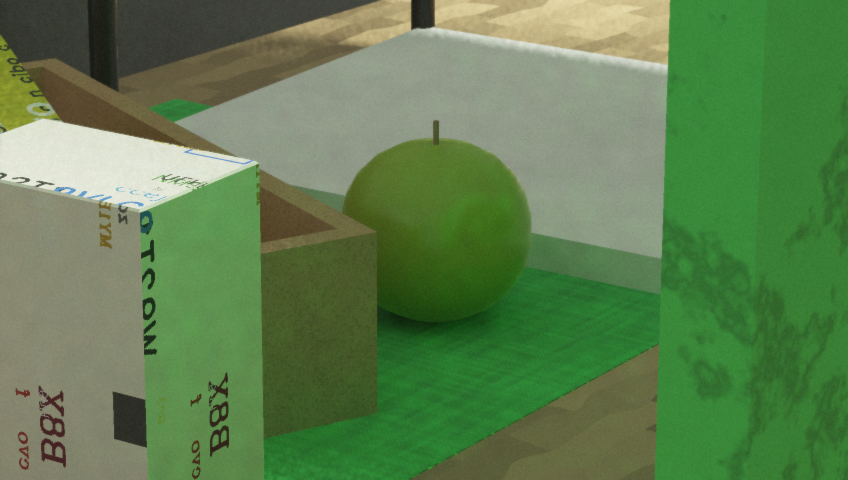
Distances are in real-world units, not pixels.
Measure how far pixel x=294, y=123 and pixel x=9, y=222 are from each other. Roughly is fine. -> 22 inches
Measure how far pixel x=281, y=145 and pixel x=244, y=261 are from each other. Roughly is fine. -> 20 inches
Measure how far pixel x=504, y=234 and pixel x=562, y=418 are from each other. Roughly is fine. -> 4 inches
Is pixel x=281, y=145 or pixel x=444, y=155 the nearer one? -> pixel x=444, y=155
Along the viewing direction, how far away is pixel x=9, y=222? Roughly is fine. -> 35 inches
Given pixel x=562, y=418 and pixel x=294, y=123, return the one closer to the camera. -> pixel x=562, y=418
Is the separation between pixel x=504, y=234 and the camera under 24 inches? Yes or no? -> no
